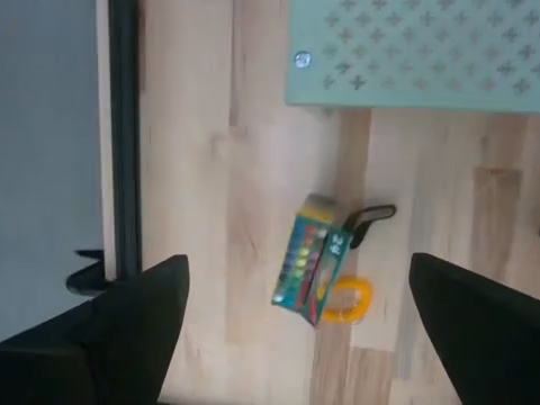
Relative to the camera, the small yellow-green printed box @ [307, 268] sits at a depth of 258 millimeters.
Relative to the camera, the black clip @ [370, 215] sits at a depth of 333 millimeters.
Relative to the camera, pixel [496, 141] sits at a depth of 308 millimeters.
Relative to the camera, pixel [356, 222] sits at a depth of 335 millimeters.
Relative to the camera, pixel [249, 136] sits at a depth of 348 millimeters.
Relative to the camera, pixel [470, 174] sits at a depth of 316 millimeters.
